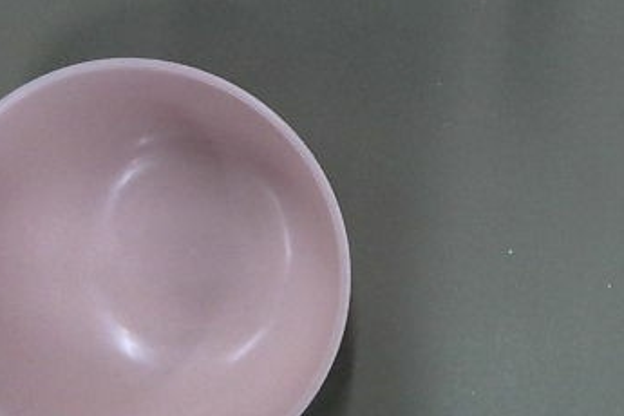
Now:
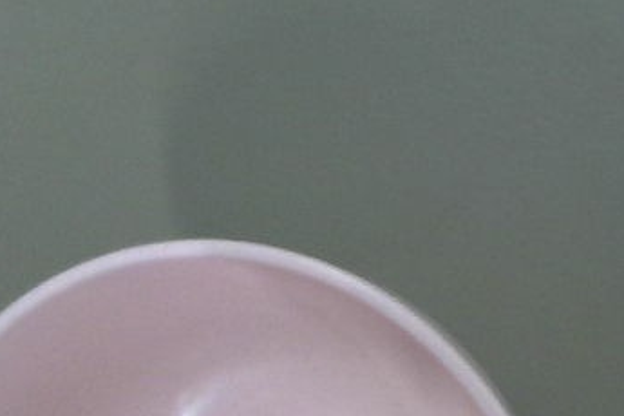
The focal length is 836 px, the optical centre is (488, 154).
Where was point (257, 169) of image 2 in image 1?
out of view
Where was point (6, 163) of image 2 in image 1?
out of view
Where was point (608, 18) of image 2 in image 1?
out of view
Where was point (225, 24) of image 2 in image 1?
out of view
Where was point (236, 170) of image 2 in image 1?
out of view
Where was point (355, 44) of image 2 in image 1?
out of view
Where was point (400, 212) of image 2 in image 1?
out of view
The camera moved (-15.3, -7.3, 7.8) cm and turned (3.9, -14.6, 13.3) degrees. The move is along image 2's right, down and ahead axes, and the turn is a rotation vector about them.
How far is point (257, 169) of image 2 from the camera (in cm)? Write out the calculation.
In image 1: out of view, so can't triangulate
Depth ≈ 30.2 cm
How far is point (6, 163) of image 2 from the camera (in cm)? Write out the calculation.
In image 1: out of view, so can't triangulate
Depth ≈ 32.8 cm
